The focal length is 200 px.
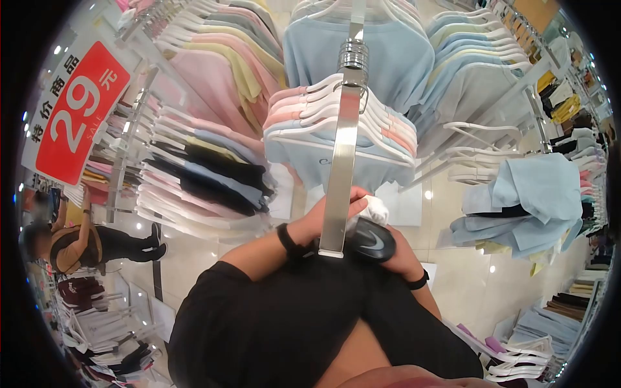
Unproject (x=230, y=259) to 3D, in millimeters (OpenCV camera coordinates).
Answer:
(-172, 134, 349)

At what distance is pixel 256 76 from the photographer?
0.47m

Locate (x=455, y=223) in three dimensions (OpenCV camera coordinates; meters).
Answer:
(0.388, 0.091, 0.461)

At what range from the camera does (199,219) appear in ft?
1.41

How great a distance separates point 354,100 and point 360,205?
7.07 inches

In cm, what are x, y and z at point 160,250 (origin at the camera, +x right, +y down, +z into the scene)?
(-148.4, 56.2, 137.6)

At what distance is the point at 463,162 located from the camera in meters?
0.43

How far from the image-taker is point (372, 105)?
0.37 meters

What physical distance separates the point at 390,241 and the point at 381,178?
0.28 m

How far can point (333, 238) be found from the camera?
20.4cm

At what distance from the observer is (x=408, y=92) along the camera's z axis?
486mm

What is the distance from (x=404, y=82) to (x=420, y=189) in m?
1.17

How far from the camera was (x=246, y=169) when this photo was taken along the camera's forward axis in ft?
2.18

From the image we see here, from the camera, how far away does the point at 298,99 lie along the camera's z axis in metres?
0.43

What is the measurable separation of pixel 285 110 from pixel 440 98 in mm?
469

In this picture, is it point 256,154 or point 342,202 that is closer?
point 342,202

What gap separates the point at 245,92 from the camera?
0.53 metres

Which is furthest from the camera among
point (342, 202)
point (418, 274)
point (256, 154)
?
point (256, 154)

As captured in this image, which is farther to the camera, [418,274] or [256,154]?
[256,154]

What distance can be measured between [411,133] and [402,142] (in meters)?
0.04

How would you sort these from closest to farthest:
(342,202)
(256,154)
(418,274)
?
1. (342,202)
2. (418,274)
3. (256,154)

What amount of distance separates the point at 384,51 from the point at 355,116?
0.31m
